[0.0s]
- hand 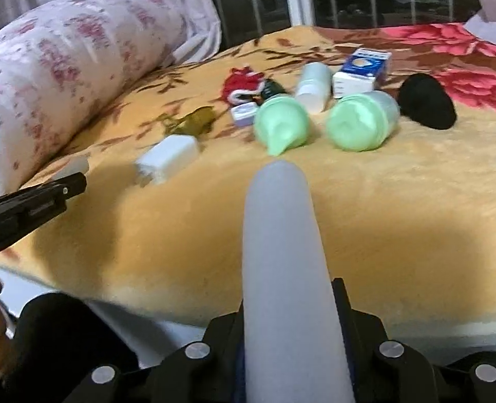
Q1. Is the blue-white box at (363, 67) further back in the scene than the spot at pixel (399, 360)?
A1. yes

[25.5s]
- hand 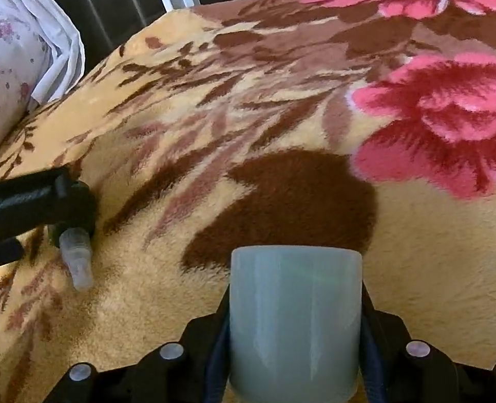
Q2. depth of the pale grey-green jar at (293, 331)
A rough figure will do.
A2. 8 cm

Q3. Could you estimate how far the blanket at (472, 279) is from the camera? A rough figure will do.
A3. 11 cm

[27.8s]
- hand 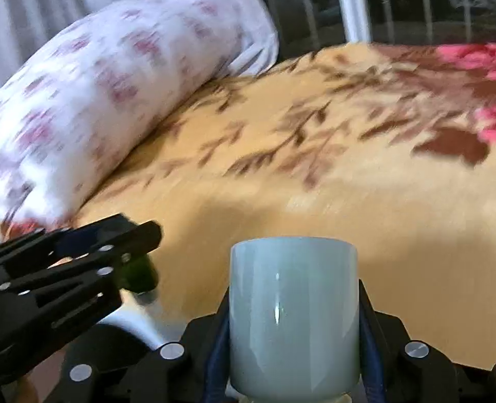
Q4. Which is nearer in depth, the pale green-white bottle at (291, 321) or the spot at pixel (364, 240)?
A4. the pale green-white bottle at (291, 321)

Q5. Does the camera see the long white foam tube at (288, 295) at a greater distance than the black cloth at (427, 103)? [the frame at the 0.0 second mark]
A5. no

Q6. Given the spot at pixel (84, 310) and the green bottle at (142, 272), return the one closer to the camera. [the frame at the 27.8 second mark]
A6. the spot at pixel (84, 310)

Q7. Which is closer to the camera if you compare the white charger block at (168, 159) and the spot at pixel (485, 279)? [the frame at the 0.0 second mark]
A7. the spot at pixel (485, 279)

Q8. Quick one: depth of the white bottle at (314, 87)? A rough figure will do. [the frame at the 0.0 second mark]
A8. 35 cm

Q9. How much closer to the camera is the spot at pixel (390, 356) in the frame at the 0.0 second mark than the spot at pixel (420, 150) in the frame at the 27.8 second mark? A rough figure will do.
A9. 27 cm

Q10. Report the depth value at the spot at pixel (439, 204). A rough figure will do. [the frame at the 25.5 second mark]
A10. 13 cm

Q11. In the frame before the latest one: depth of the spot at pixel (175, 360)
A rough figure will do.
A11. 7 cm

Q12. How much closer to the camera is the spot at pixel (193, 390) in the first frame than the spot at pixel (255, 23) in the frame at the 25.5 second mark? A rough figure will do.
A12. 29 cm

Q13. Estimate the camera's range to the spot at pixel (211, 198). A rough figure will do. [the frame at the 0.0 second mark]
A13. 21 cm

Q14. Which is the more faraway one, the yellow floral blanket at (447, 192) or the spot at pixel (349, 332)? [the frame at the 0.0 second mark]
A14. the yellow floral blanket at (447, 192)

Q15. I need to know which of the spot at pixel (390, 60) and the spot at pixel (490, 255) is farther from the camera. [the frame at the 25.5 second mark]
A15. the spot at pixel (390, 60)

